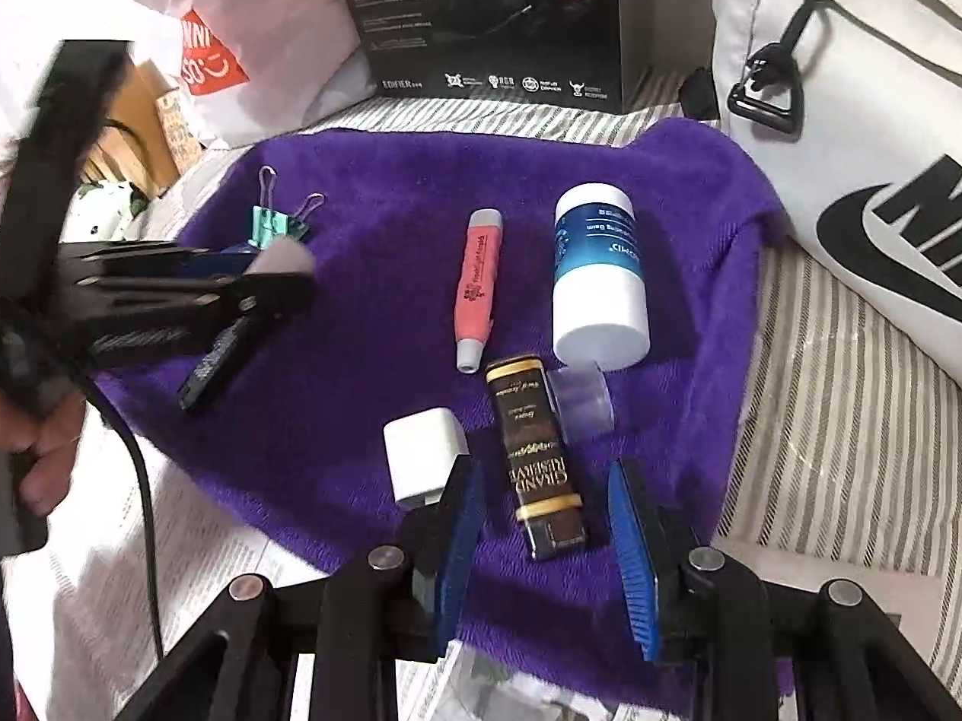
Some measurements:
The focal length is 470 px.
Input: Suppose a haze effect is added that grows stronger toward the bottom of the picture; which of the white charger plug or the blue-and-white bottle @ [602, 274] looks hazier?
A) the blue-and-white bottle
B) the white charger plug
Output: B
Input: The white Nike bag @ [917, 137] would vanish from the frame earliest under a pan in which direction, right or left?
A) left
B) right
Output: A
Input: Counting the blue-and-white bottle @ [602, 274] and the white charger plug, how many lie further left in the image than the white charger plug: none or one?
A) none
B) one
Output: A
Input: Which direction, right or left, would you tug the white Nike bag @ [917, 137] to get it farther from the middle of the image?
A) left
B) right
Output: B
